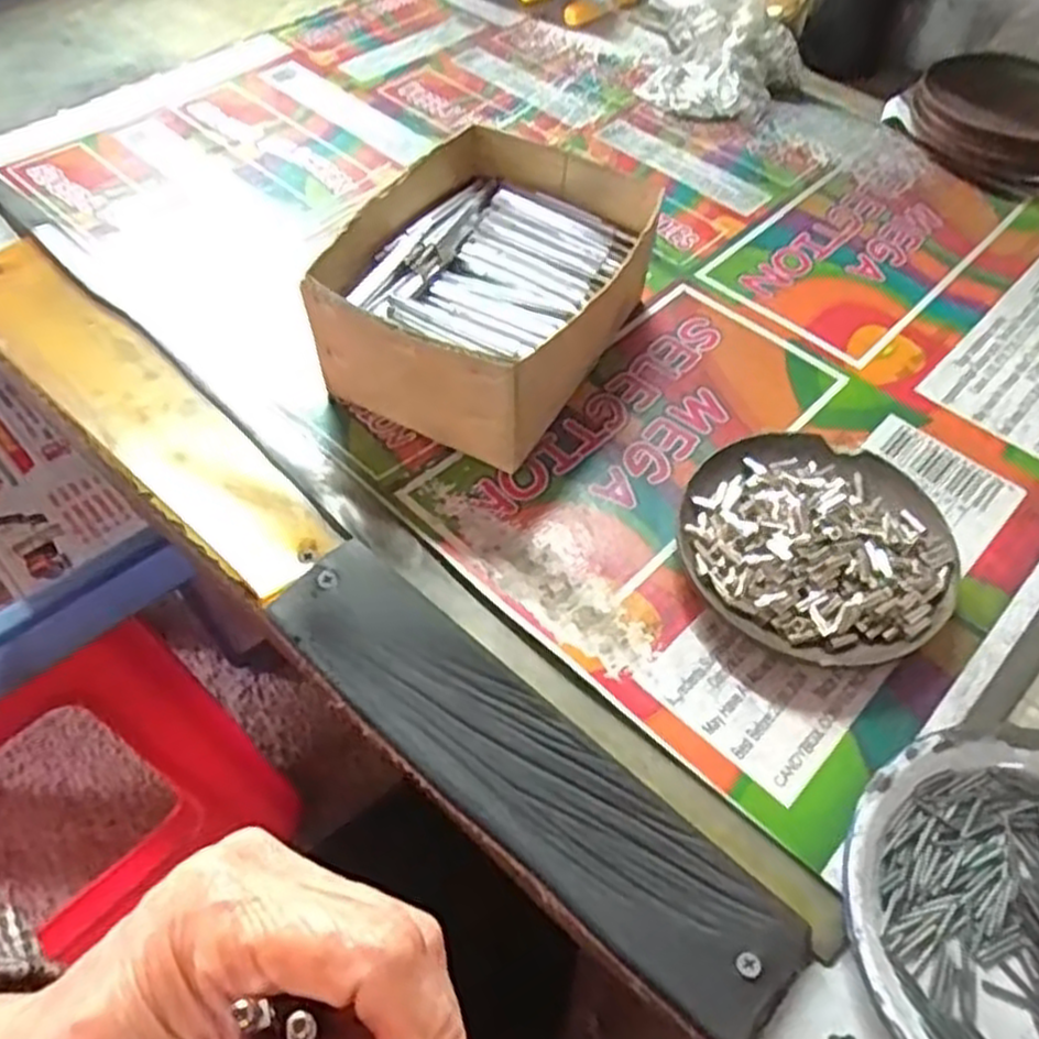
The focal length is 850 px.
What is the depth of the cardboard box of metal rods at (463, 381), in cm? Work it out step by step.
Edges: (550, 146), (422, 436)
True span: about 15.7 cm
Apparent span = sqrt((550 - 422)^2 + (436 - 146)^2) = 317 px
Distance from the camera = focal length * true span / apparent span = 850 * 15.7 / 317 = 42.1 cm
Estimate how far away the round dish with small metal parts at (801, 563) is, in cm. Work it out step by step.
Edges: (678, 549), (958, 549)
True span: about 12.1 cm
Apparent span = 958 - 678 = 280 px
Distance from the camera = focal length * true span / apparent span = 850 * 12.1 / 280 = 36.7 cm
